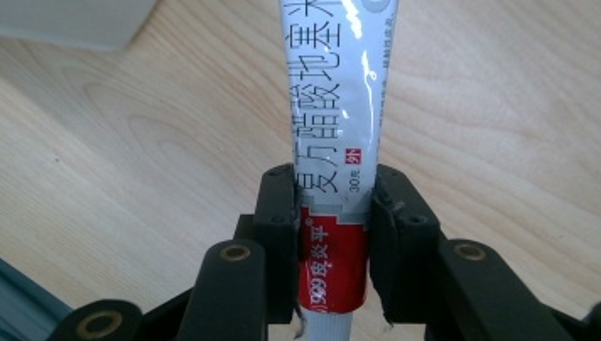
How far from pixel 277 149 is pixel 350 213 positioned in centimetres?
11.2

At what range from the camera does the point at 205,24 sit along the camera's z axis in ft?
0.623

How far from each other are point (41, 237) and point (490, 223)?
0.262 meters

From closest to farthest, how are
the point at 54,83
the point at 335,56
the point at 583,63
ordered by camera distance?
the point at 335,56 < the point at 583,63 < the point at 54,83

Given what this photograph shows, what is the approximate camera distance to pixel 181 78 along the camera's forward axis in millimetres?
196

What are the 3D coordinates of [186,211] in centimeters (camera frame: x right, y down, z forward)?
(-6.5, 2.4, 21.1)

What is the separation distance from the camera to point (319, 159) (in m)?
0.088

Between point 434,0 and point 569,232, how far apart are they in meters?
0.142

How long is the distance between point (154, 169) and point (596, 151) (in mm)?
236

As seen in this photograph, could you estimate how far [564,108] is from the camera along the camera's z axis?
18.5cm

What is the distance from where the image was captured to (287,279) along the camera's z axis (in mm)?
80

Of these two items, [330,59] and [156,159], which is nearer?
[330,59]

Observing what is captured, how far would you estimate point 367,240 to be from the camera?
9.7 cm

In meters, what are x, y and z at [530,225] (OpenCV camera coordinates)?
(0.125, 0.030, 0.197)

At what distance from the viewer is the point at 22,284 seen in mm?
309

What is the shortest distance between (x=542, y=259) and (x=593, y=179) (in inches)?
1.94

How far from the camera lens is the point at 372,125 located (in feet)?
0.275

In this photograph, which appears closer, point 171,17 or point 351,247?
point 351,247

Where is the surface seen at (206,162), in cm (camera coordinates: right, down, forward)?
(-5.2, -0.4, 20.4)

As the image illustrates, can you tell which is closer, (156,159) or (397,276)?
(397,276)

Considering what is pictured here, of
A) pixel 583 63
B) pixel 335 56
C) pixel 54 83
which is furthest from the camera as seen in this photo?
pixel 54 83

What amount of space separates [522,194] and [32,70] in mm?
274

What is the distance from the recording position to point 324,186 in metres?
0.090
